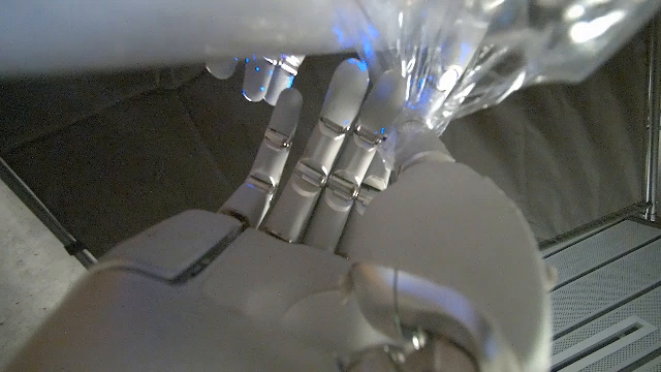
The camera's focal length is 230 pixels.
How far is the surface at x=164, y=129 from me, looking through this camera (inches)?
Maybe 19.8 inches.
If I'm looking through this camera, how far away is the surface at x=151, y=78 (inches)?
The camera is 18.6 inches from the surface at x=151, y=78.
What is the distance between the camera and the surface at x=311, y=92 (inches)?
Roughly 20.4 inches.
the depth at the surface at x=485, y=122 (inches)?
24.1 inches or so.
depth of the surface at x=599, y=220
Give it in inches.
That's 29.4 inches.
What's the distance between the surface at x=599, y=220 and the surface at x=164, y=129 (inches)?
About 50.2 inches apart.
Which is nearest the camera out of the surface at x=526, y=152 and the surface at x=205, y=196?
The surface at x=205, y=196, it seems.
